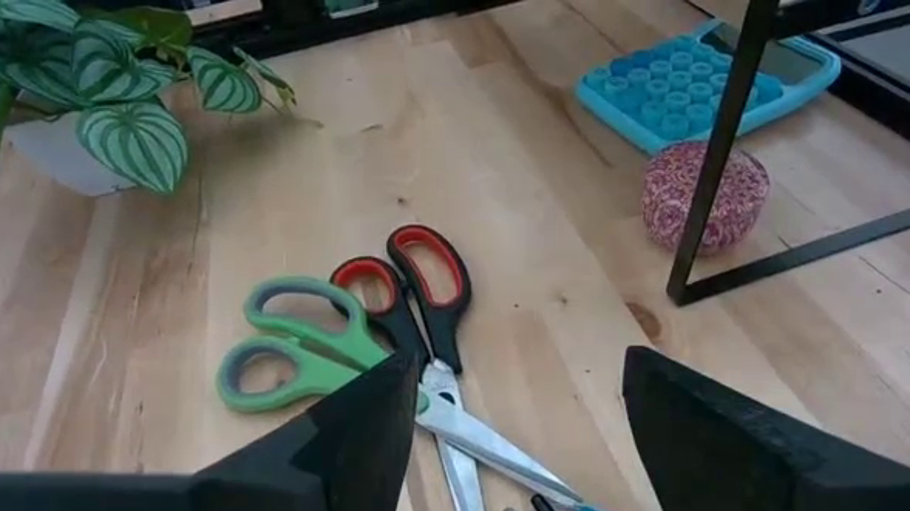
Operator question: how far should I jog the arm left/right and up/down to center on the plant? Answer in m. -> Correction is 0.239 m left and 0.075 m up.
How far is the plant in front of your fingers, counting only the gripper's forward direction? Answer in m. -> Roughly 0.227 m.
